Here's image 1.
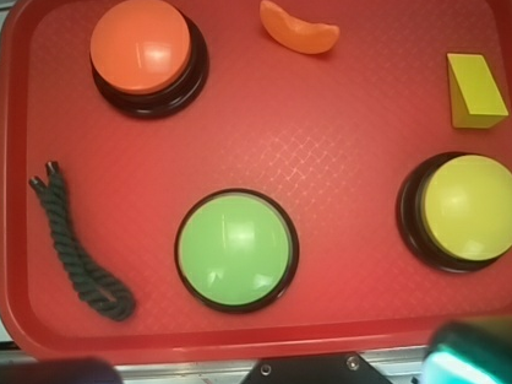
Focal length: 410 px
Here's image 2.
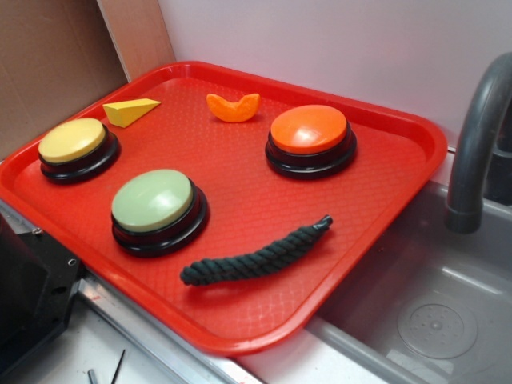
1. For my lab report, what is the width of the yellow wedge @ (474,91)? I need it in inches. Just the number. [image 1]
1.4
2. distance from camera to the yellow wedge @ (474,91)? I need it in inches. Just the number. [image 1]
11.3
